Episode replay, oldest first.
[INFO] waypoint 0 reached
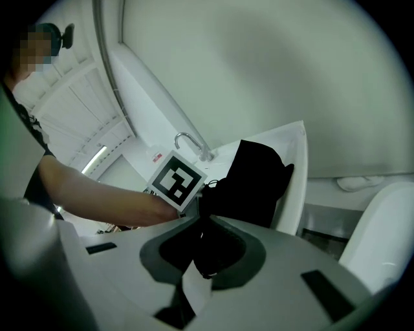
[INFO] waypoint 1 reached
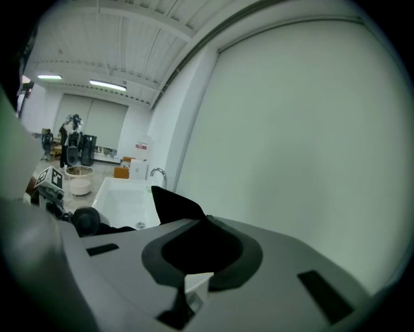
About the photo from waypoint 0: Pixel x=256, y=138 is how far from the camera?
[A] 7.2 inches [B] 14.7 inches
[B] 14.7 inches
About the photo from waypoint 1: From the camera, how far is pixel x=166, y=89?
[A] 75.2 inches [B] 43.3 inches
[A] 75.2 inches
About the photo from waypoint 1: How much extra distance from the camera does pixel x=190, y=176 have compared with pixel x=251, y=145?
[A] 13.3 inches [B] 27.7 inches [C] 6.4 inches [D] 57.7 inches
[A] 13.3 inches
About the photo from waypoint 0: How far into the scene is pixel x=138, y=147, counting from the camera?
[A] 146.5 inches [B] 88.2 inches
[A] 146.5 inches
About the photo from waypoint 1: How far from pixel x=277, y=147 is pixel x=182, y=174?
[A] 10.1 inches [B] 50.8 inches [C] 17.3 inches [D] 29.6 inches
[D] 29.6 inches
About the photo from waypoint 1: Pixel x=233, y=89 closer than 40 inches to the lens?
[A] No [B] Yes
[B] Yes
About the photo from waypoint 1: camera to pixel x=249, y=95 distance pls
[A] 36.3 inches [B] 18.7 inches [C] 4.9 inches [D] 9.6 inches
[B] 18.7 inches
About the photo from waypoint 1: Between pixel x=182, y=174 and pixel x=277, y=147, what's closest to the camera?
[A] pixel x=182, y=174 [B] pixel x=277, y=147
[B] pixel x=277, y=147
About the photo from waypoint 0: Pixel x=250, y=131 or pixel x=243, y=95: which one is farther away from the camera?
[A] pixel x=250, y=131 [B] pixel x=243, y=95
[A] pixel x=250, y=131
